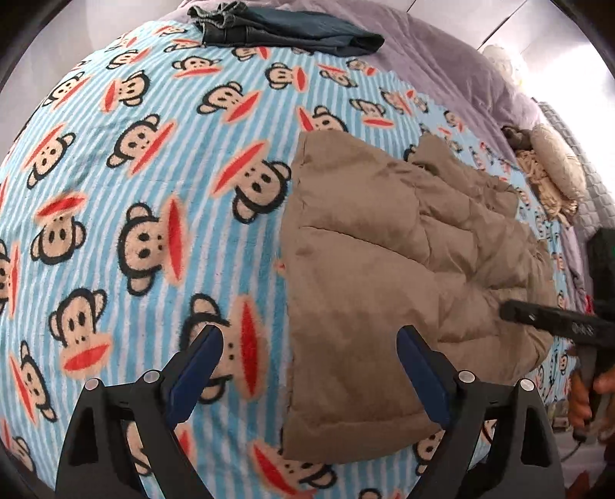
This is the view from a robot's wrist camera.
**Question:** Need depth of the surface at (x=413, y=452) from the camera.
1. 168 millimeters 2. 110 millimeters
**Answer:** 1

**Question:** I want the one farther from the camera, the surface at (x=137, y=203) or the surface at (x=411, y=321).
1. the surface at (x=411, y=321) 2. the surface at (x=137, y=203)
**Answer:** 2

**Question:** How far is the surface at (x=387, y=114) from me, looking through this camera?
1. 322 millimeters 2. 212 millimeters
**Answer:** 1

